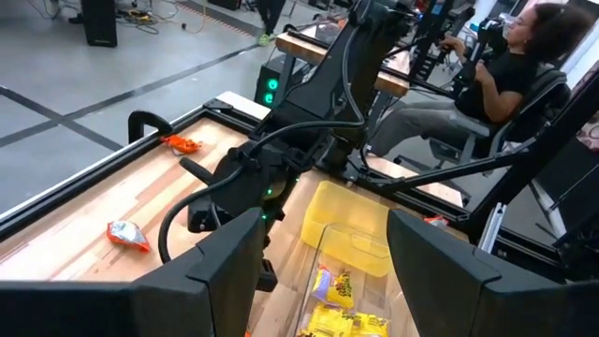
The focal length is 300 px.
Report the depth value at point <303, 74>. A rough figure will do. Use a full sentence.
Answer:
The distance from the camera to point <303, 74> comes out to 2376 mm.
Which is nearer to the camera, would you say: point <132, 251> or point <490, 81>? Use a full sentence.
Answer:
Of point <132, 251> and point <490, 81>, the lower depth value goes to point <132, 251>.
How far does the camera sit from point <315, 321>? A rough figure will do. Use a full sentence.
Answer:
In camera coordinates, point <315, 321> has a depth of 437 mm.
I need to know: is point <126, 279> over 800 mm from the camera? Return a boolean.
Answer:
False
In the actual world, point <132, 251> is how far from point <490, 81>? A rough figure will do. Use a full sentence.
Answer:
The vector from point <132, 251> to point <490, 81> has a length of 1988 mm.
Tell me how far into the scene point <560, 196> sits, measured from the camera. A rough figure will do. Use a full sentence.
Answer:
Point <560, 196> appears at a camera distance of 2786 mm.
